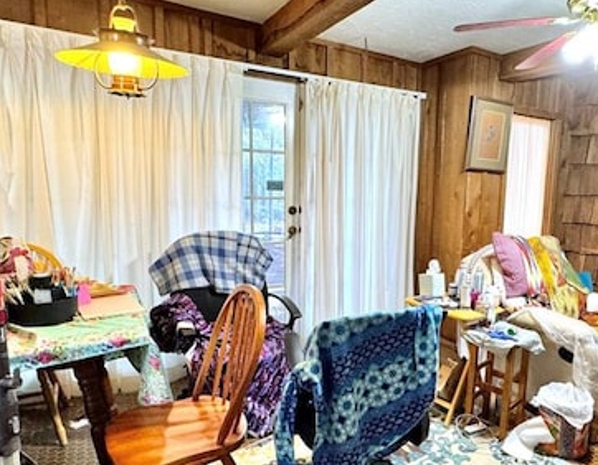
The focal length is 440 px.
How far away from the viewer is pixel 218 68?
9.29 ft

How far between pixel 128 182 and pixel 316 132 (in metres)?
1.29

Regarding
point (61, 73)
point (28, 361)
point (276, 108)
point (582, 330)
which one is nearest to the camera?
point (28, 361)

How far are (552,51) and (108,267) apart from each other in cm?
275

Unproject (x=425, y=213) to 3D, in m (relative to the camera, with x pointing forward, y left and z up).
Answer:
(3.74, -1.13, 0.17)

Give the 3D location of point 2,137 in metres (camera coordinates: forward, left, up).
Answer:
(2.43, 1.46, 0.48)

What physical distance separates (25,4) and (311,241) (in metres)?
2.12

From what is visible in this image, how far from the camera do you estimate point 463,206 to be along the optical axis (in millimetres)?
3401

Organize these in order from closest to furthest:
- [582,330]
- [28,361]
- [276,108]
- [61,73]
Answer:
[28,361], [582,330], [61,73], [276,108]

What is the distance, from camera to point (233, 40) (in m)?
2.99

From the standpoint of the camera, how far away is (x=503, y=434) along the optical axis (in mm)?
2173

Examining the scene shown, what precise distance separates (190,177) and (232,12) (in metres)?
1.08

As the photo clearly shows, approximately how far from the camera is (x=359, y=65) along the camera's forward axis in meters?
3.42

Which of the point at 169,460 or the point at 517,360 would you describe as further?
the point at 517,360

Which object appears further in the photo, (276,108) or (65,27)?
(276,108)

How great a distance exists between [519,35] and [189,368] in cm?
301

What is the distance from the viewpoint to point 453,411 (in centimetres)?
237

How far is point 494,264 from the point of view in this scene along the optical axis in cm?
280

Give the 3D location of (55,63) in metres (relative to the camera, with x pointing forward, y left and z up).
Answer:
(2.49, 1.24, 0.89)

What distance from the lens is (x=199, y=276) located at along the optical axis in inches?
103

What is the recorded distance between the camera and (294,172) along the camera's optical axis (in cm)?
327

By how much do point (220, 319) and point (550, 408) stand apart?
1.64 metres
